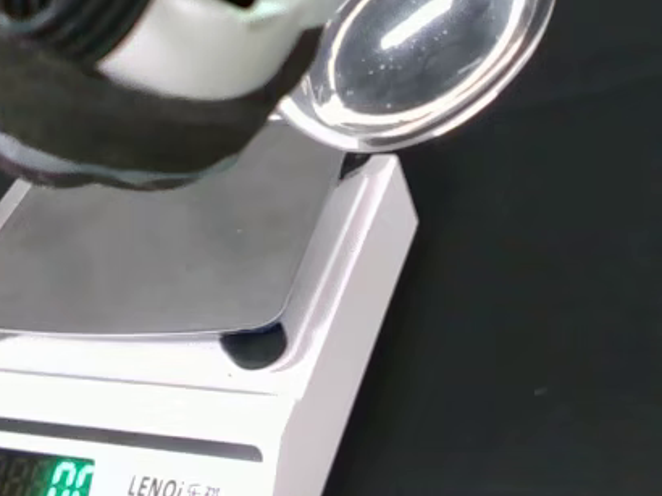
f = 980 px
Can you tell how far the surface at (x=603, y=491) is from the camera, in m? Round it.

About 0.40 m

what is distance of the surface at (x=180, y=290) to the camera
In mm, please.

About 437 mm

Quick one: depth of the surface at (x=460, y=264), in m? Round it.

About 0.51 m

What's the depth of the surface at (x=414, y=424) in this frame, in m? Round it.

About 0.44 m

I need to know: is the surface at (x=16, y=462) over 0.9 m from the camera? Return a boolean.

False

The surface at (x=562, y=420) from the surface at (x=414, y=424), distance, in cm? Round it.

About 6 cm

